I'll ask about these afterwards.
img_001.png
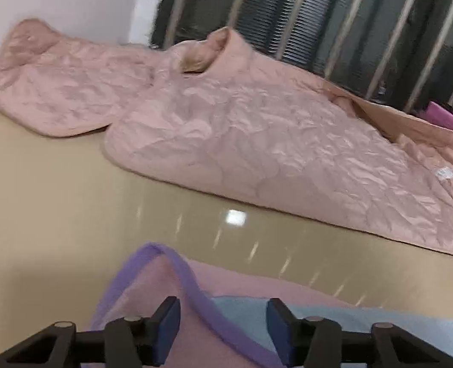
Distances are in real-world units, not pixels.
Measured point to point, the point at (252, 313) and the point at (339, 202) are 18.5 centimeters apart.
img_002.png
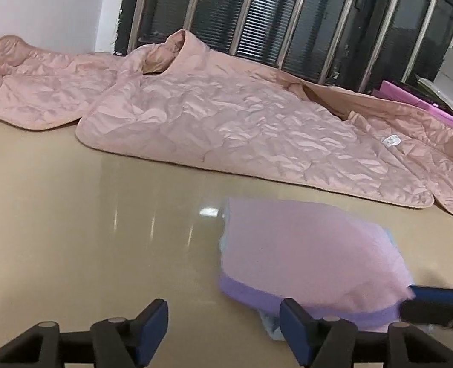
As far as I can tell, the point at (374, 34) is 82.3 centimeters from the camera.
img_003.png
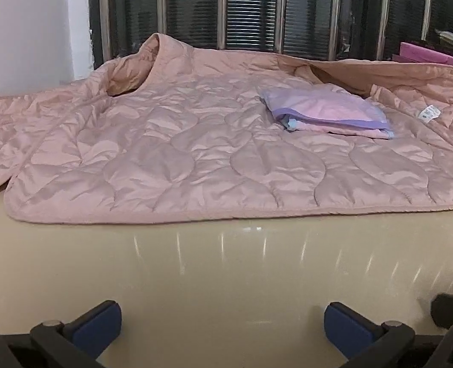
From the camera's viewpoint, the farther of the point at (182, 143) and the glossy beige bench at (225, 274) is the point at (182, 143).
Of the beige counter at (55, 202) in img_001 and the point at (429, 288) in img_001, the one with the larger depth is the point at (429, 288) in img_001.
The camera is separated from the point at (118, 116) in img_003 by 40.3 centimeters.
